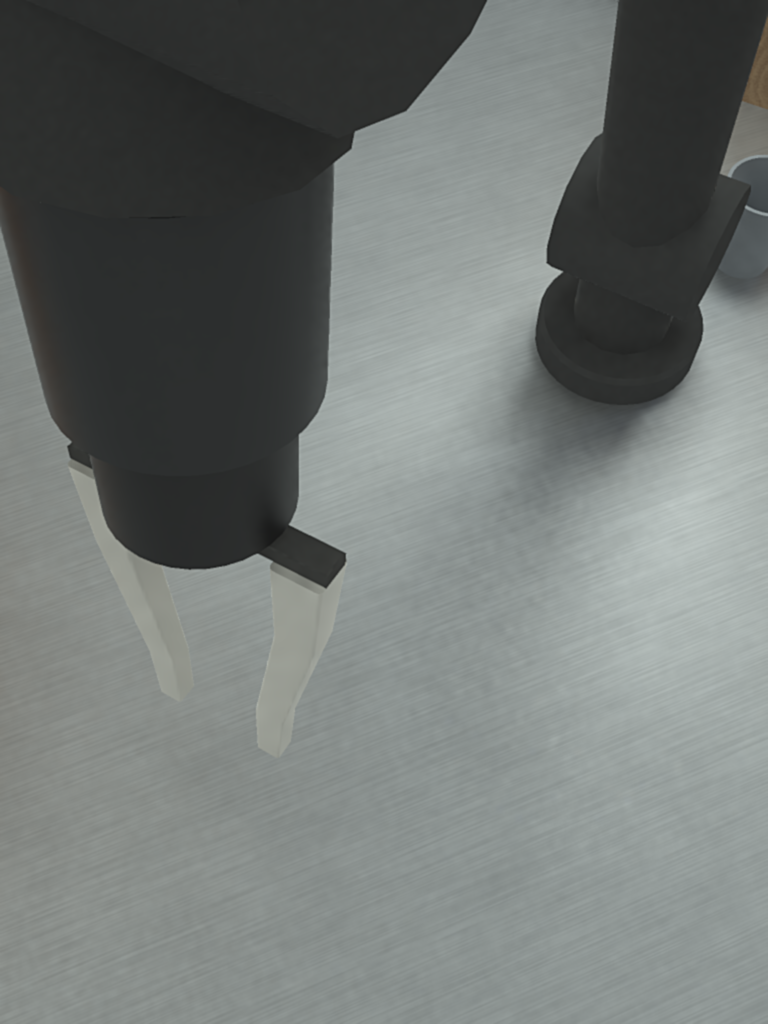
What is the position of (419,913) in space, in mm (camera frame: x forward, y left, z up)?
(646, -23, -262)

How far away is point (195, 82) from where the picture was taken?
0.508 feet

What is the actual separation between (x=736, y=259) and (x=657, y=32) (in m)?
0.387

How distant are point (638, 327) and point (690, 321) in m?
0.071

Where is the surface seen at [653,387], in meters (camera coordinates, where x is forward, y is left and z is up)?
(0.806, -0.219, 0.101)

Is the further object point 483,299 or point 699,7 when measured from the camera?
point 483,299

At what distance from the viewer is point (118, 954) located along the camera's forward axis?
0.640 meters

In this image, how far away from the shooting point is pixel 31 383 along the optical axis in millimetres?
855

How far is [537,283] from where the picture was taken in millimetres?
892

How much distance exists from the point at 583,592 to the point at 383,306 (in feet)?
1.041

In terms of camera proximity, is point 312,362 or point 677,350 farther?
point 677,350

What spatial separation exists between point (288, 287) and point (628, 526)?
0.612 m

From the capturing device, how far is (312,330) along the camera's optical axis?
22.0 centimetres

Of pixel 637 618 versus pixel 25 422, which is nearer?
pixel 637 618

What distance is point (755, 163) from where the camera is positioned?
843mm

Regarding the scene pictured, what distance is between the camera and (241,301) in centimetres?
19.6

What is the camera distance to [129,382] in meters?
0.206

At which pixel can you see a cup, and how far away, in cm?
(752, 224), 82.2 cm
